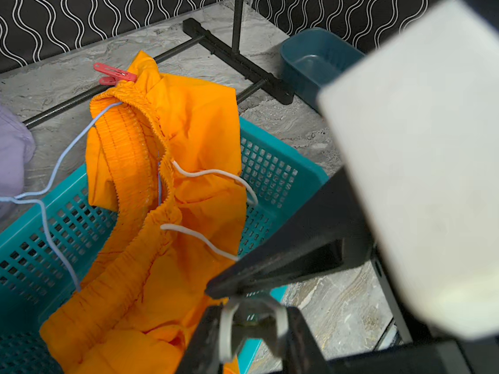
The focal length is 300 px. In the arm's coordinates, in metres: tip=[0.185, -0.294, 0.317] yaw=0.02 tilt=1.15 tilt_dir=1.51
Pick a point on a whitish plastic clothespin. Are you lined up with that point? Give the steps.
Whitish plastic clothespin: at (225, 331)
Where the gripper would land if lowered straight down: (257, 326)
Error right in the picture ≈ -0.011 m
Error up in the picture ≈ -0.004 m
Picture right, in the arm's axes = (cos(yaw), sin(yaw)) = (cos(0.02), sin(0.02)) = (1.000, 0.020)
Picture up, in the arm's axes = (-sin(yaw), cos(yaw)) = (-0.020, 1.000)
Move = error right × picture right + error up × picture up = -0.011 × (1.000, 0.020) + (-0.004) × (-0.020, 1.000) = (-0.011, -0.004) m
Goal = tip + move = (0.185, -0.294) + (-0.011, -0.004) = (0.174, -0.298) m
Distance to move = √((-0.011)² + (-0.004)²) = 0.012 m
Lined up (within 0.02 m)? 0.012 < 0.02, so yes
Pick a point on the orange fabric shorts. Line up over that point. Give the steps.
Orange fabric shorts: at (197, 127)
Where the gripper would land if lowered straight down: (257, 326)
Error right in the picture ≈ -0.046 m
Error up in the picture ≈ 0.254 m
Picture right, in the arm's axes = (cos(yaw), sin(yaw)) = (cos(0.02), sin(0.02)) = (1.000, 0.020)
Picture up, in the arm's axes = (-sin(yaw), cos(yaw)) = (-0.020, 1.000)
Move = error right × picture right + error up × picture up = -0.046 × (1.000, 0.020) + 0.254 × (-0.020, 1.000) = (-0.051, 0.253) m
Goal = tip + move = (0.185, -0.294) + (-0.051, 0.253) = (0.134, -0.041) m
Distance to move = √((-0.051)² + 0.253²) = 0.258 m
Lined up before moving (within 0.02 m)? 0.258 ≥ 0.02, so no
